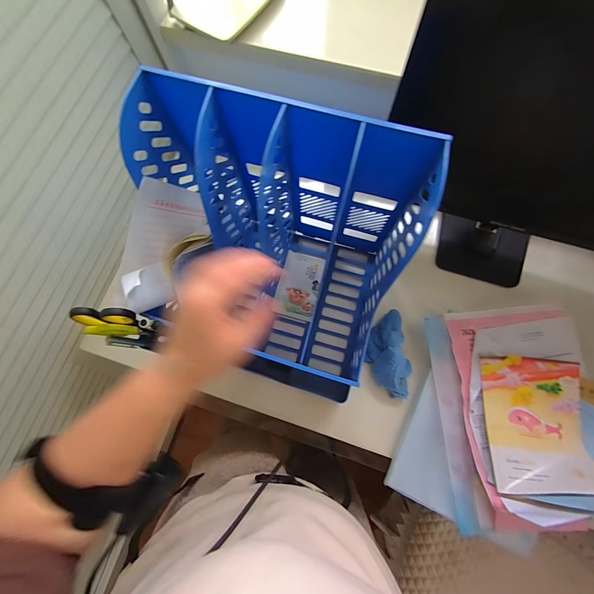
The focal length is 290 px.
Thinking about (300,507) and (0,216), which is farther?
(0,216)

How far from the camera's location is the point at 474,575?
0.651 m

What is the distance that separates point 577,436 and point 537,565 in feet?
1.438

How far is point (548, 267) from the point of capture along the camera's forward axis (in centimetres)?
56.3

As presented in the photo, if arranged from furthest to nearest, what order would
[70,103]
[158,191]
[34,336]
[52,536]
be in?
[34,336] > [70,103] > [158,191] > [52,536]

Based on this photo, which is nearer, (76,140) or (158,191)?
(158,191)

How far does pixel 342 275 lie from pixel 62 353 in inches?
22.22

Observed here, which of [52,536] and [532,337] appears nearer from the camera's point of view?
[52,536]

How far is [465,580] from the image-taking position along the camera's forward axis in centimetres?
65.5

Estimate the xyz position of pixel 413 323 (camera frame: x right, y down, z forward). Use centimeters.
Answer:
(22.7, 4.9, 55.3)

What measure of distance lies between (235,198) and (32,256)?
1.098 feet

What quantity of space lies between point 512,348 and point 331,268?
0.337 metres

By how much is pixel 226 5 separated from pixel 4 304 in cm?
65.1

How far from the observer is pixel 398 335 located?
471 millimetres

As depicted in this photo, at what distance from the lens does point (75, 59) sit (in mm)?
426

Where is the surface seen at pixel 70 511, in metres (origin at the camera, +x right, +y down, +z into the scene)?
(-0.179, 0.170, 0.237)

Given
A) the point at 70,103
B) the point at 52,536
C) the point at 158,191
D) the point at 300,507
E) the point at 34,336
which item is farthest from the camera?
the point at 34,336

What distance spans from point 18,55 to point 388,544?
1173mm

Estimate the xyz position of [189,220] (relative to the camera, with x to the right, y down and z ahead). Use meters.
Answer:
(-0.173, -0.125, 0.458)

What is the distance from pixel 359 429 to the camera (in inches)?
19.95

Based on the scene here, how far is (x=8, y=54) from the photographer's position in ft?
1.140

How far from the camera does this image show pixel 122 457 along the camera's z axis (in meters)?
0.247

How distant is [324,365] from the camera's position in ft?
1.713
